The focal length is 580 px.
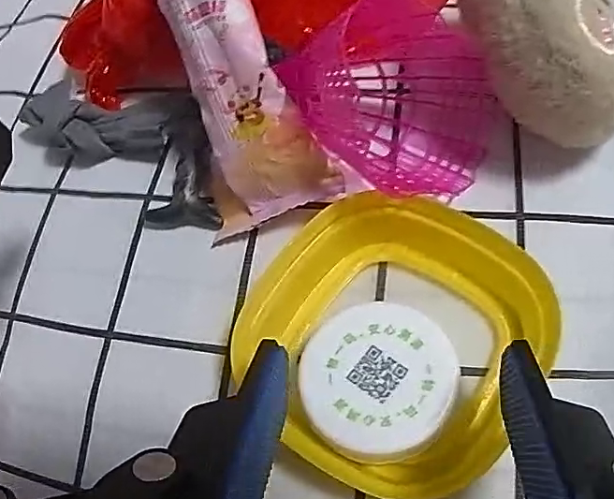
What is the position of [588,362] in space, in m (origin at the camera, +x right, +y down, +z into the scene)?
(0.072, 0.030, 0.135)

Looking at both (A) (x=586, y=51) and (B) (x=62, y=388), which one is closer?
(A) (x=586, y=51)

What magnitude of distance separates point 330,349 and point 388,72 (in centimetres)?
10.3

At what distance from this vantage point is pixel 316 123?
0.150 m

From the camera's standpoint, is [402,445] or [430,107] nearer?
[402,445]

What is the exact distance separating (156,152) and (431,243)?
3.90 inches

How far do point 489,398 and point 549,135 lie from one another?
74mm

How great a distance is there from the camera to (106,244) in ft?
0.581

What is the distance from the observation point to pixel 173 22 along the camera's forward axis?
0.491 feet

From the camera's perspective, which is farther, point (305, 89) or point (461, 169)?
point (461, 169)

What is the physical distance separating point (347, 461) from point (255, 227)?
0.234 ft

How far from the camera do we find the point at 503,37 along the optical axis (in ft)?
0.443

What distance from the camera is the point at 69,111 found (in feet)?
0.609

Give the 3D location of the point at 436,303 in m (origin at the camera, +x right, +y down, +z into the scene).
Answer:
(0.034, 0.015, 0.151)

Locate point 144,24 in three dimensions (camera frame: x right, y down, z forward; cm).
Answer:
(-5.5, -7.2, 17.4)

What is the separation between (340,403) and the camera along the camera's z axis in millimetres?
129

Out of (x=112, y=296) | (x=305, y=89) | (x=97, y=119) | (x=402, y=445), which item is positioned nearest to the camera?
(x=402, y=445)

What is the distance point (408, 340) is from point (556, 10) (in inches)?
3.60

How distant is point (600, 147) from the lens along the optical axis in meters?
0.163

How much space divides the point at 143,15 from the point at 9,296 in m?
0.101

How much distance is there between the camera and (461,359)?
0.143 m

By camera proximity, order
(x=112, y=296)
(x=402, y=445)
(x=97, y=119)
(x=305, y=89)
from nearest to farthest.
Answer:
(x=402, y=445) < (x=305, y=89) < (x=112, y=296) < (x=97, y=119)

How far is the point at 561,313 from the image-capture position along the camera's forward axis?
0.143 metres
